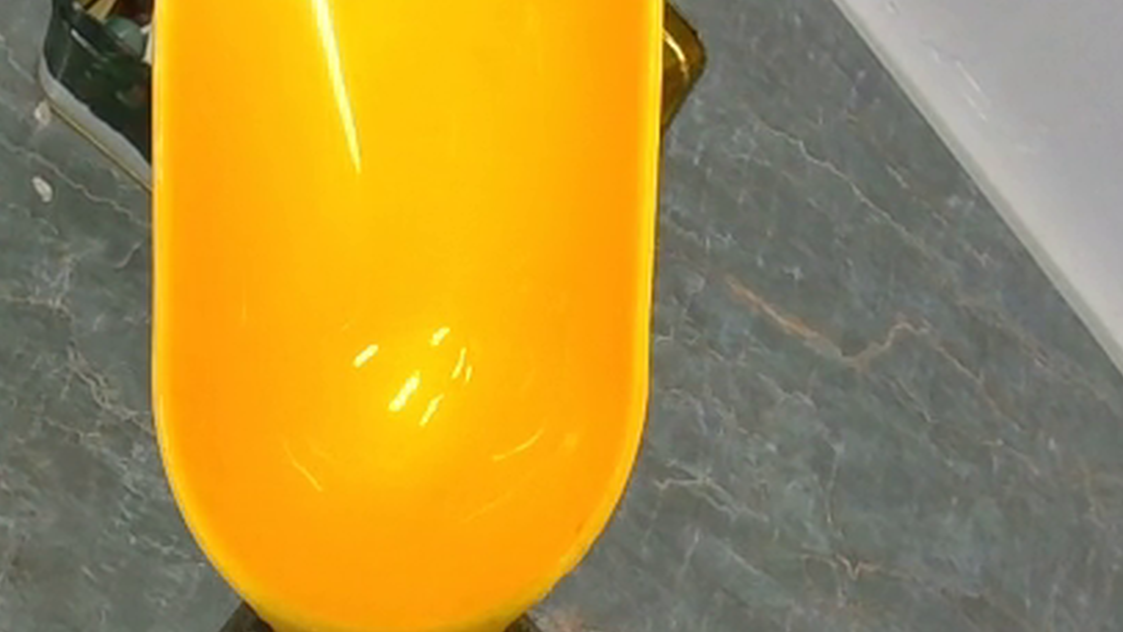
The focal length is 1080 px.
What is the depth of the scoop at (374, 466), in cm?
12.4
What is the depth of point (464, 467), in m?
0.122
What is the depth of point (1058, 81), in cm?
50.8
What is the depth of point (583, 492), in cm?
12.2
